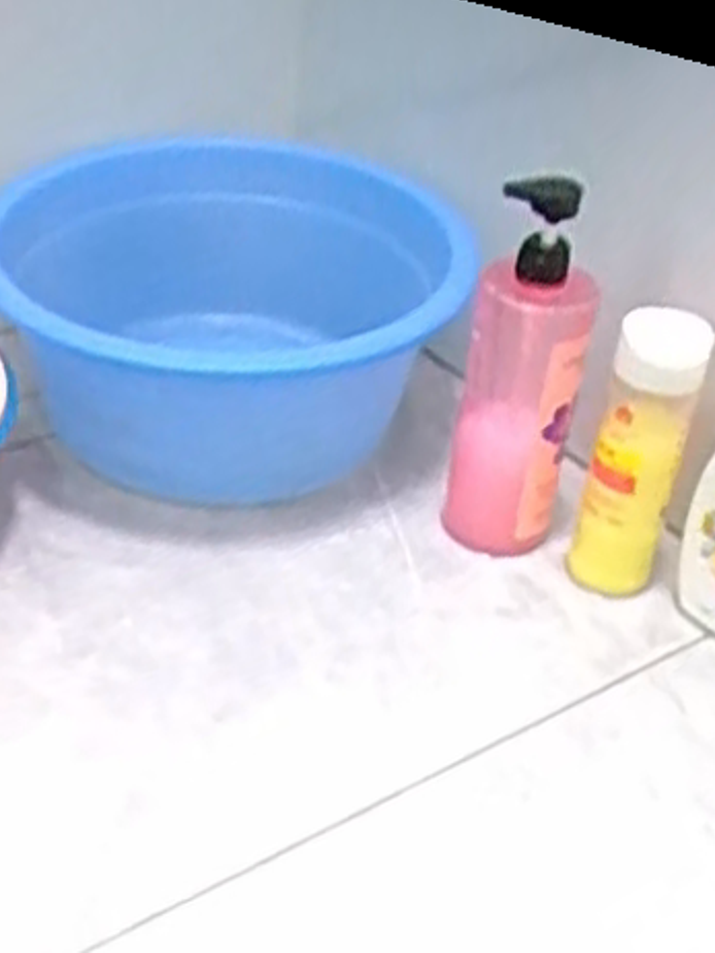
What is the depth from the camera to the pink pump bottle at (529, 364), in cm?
91.9
